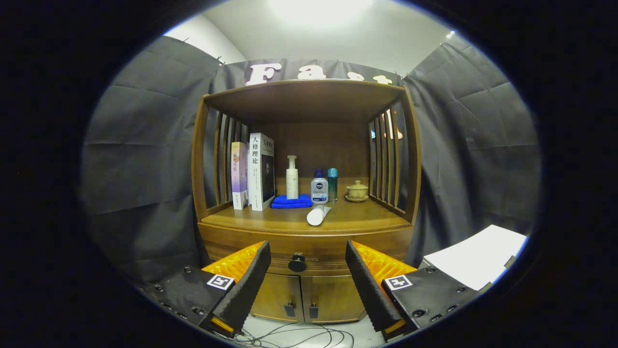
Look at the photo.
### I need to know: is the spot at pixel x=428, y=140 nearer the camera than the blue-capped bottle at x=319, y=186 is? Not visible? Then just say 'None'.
Nope

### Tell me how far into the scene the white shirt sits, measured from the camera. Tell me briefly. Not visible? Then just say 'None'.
None

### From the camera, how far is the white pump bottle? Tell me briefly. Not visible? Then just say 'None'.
Somewhere near 56.1 cm.

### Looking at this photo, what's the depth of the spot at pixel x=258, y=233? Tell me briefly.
Around 30.9 cm.

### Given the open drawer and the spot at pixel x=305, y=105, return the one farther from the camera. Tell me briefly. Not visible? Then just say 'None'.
None

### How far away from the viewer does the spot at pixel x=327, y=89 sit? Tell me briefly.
34.7 cm from the camera.

